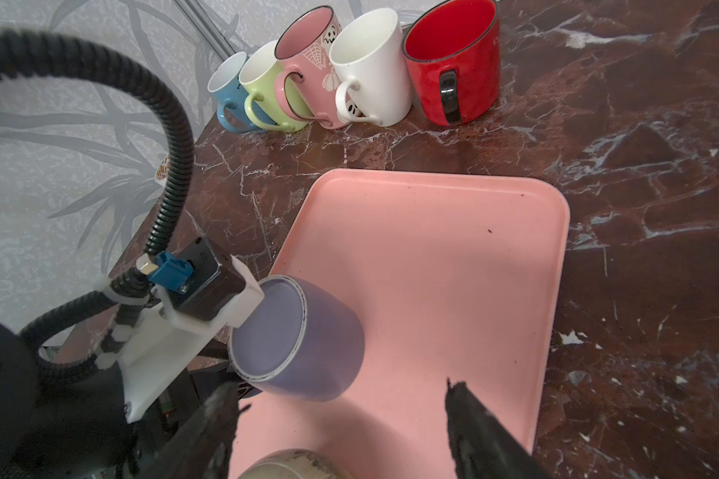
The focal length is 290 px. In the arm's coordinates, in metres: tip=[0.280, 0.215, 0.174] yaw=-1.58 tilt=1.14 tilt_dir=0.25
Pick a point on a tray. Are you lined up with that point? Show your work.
Tray: pixel (437, 252)
Where the gripper would land if lowered straight down: (442, 423)
Error right in the image ≈ 0.022 m
Error up in the image ≈ 0.127 m
Image right, in the arm's axes = (cos(yaw), sin(yaw)) = (cos(-1.58), sin(-1.58)) = (-0.009, -1.000)
Image up, in the arm's axes = (-sin(yaw), cos(yaw)) = (1.000, -0.009)
Move = error right × image right + error up × image up = 0.022 × (-0.009, -1.000) + 0.127 × (1.000, -0.009) = (0.127, -0.023) m
Goal = tip + move = (0.280, 0.215) + (0.127, -0.023) = (0.407, 0.192) m
Length of the move = √(0.127² + (-0.023)²) = 0.129 m
Lined up (within 0.02 m)? 0.129 ≥ 0.02, so no
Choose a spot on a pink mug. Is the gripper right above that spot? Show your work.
Pink mug: pixel (315, 79)
Where the gripper would land if lowered straight down: (442, 423)
Error right in the image ≈ -0.065 m
Error up in the image ≈ 0.339 m
Image right, in the arm's axes = (cos(yaw), sin(yaw)) = (cos(-1.58), sin(-1.58)) = (-0.009, -1.000)
Image up, in the arm's axes = (-sin(yaw), cos(yaw)) = (1.000, -0.009)
Move = error right × image right + error up × image up = -0.065 × (-0.009, -1.000) + 0.339 × (1.000, -0.009) = (0.340, 0.062) m
Goal = tip + move = (0.280, 0.215) + (0.340, 0.062) = (0.620, 0.277) m
Length of the move = √(0.340² + 0.062²) = 0.346 m
Lined up (within 0.02 m)? 0.346 ≥ 0.02, so no
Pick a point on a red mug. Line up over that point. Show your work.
Red mug: pixel (451, 40)
Where the gripper would land if lowered straight down: (442, 423)
Error right in the image ≈ 0.091 m
Error up in the image ≈ 0.333 m
Image right, in the arm's axes = (cos(yaw), sin(yaw)) = (cos(-1.58), sin(-1.58)) = (-0.009, -1.000)
Image up, in the arm's axes = (-sin(yaw), cos(yaw)) = (1.000, -0.009)
Move = error right × image right + error up × image up = 0.091 × (-0.009, -1.000) + 0.333 × (1.000, -0.009) = (0.332, -0.094) m
Goal = tip + move = (0.280, 0.215) + (0.332, -0.094) = (0.612, 0.121) m
Length of the move = √(0.332² + (-0.094)²) = 0.345 m
Lined up before moving (within 0.02 m)? 0.345 ≥ 0.02, so no
